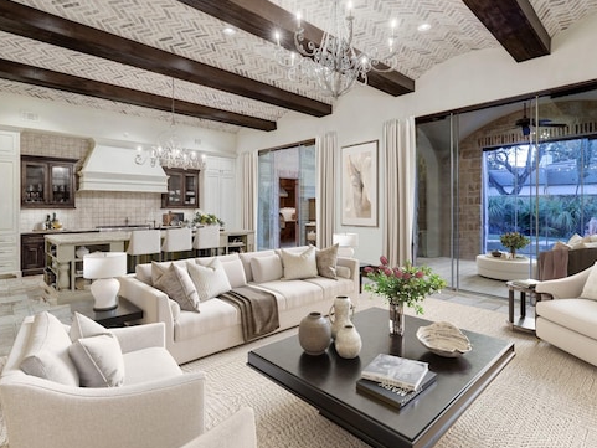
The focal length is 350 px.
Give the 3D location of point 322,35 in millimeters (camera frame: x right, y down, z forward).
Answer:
(269, -2147, 3900)

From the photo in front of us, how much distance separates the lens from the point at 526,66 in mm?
4406

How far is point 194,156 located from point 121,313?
433 cm

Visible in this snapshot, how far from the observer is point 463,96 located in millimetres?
5000

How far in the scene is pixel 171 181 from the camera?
8662 mm

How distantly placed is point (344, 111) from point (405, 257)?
120 inches

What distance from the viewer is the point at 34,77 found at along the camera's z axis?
5113mm

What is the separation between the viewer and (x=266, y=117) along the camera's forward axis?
8.04m

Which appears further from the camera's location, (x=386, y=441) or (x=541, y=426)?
(x=541, y=426)

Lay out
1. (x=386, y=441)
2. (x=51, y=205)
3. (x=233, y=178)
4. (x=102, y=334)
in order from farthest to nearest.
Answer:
(x=233, y=178), (x=51, y=205), (x=102, y=334), (x=386, y=441)

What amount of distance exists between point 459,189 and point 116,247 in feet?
17.3

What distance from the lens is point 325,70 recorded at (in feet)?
9.47

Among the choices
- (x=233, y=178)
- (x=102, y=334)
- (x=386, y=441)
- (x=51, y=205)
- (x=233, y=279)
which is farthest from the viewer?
(x=233, y=178)

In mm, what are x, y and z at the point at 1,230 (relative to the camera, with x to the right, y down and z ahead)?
(-5288, 103, 6255)

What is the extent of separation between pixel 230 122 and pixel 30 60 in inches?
145

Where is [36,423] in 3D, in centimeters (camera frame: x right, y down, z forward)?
(-84, 64, 114)

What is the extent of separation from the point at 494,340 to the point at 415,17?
3.46m

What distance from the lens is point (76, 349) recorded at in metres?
1.55

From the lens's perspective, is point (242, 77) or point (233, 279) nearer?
point (233, 279)

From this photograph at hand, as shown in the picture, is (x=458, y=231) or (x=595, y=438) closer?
(x=595, y=438)

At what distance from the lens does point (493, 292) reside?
16.7 ft

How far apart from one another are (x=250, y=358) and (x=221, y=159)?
299 inches

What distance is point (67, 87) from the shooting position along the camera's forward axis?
5487mm
